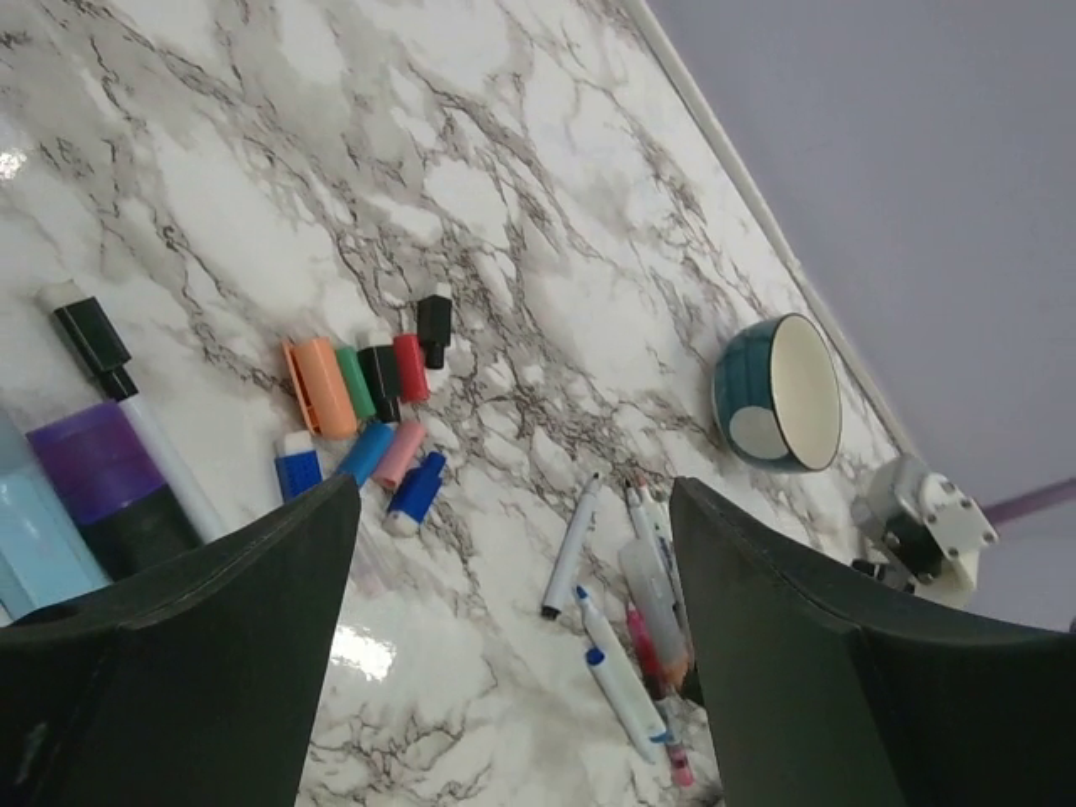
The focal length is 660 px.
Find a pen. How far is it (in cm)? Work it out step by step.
Position in the image: (562, 579)
Endpoints: (548, 619), (598, 475)
Size in pixels = √((598 - 548)² + (619 - 475)²) = 152 px
Physical size ≈ 8.6 cm
Distance = focal length × physical size / size in pixels = 660 × 8.6 / 152 = 37.3 cm
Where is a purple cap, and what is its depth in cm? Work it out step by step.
Position in the image: (98, 466)
Endpoints: (71, 416), (122, 507)
Size in pixels = √((122 - 71)² + (507 - 416)²) = 104 px
Physical size ≈ 3.1 cm
Distance = focal length × physical size / size in pixels = 660 × 3.1 / 104 = 19.7 cm
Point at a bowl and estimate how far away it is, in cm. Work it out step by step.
Position in the image: (775, 379)
Endpoints: (777, 318), (777, 471)
Size in pixels = 471 - 318 = 153 px
Physical size ≈ 10.4 cm
Distance = focal length × physical size / size in pixels = 660 × 10.4 / 153 = 44.9 cm
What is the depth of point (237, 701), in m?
0.093
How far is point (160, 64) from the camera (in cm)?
24.6
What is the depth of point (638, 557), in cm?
38.7
